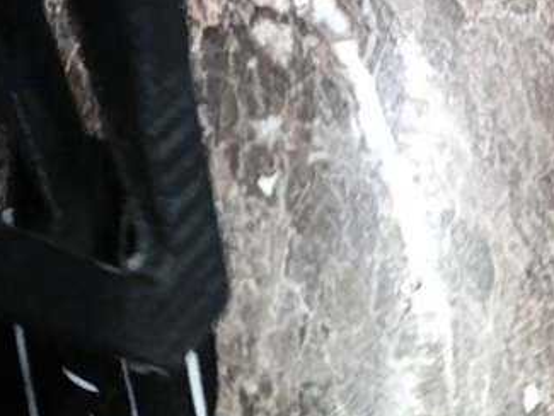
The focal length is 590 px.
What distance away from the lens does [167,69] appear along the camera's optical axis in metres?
0.063

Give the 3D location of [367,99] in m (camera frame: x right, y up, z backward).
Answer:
(0.019, 0.022, -0.120)

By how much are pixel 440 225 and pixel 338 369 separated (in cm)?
3.5

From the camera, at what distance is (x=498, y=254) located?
0.116m

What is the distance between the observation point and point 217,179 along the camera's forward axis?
0.114m

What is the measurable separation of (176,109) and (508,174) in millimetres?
82

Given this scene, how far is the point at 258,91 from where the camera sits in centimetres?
11.8

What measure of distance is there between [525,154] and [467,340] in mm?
41

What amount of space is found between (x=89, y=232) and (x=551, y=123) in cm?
10.2

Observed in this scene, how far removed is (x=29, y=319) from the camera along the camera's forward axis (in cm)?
6.0

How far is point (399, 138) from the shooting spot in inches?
4.68

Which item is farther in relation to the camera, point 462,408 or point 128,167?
point 462,408

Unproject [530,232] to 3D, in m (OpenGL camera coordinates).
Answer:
(0.054, -0.006, -0.118)

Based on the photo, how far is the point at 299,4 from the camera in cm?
12.3

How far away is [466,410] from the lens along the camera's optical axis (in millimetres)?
110

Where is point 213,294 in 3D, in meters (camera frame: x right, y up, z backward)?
(-0.008, -0.012, -0.078)

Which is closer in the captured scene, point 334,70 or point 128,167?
point 128,167

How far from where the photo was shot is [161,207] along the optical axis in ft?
0.226

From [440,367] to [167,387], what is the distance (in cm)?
5.3

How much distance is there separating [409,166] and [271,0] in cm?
4.6
